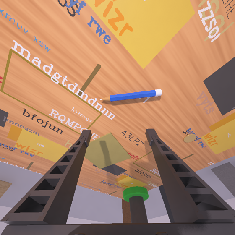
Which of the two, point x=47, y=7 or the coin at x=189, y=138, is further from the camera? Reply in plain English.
The coin at x=189, y=138 is further away.
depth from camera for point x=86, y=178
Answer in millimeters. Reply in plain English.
Point x=86, y=178 sits about 279 millimeters away.
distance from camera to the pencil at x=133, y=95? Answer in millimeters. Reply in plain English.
The depth is 133 millimeters.
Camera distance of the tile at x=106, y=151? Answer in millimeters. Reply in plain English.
209 millimeters, roughly.
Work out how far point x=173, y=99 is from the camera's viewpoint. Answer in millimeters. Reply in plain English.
I'd say 146 millimeters.
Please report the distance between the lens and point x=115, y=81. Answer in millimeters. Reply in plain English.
Its depth is about 130 millimeters.
